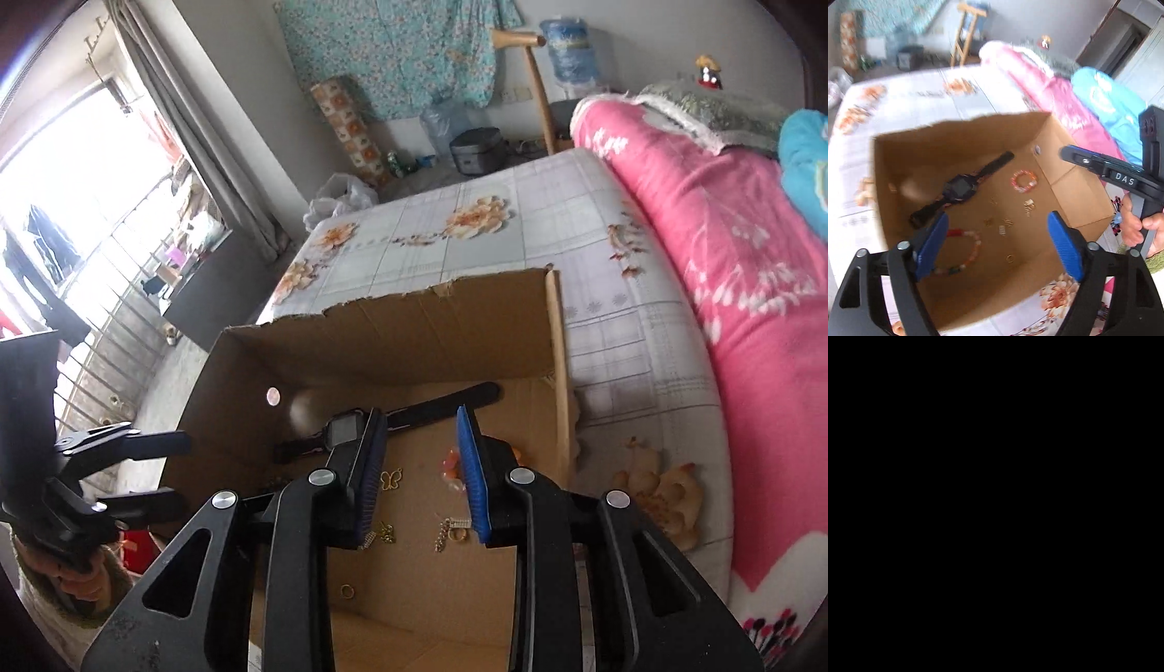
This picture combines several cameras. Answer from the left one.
<question>The floral bedsheet at pixel (466, 217) or the point at (472, 299): which one is nearer the camera?
A) the floral bedsheet at pixel (466, 217)
B) the point at (472, 299)</question>
<answer>B</answer>
<question>I want to know how far the butterfly charm at pixel (392, 478) is from the camera.
A) 934 mm
B) 480 mm
C) 127 mm
D) 247 mm</question>
<answer>D</answer>
<question>How far is the watch at pixel (344, 429) from me, looking through this camera?
A) 495 mm
B) 264 mm
C) 141 mm
D) 928 mm</question>
<answer>B</answer>
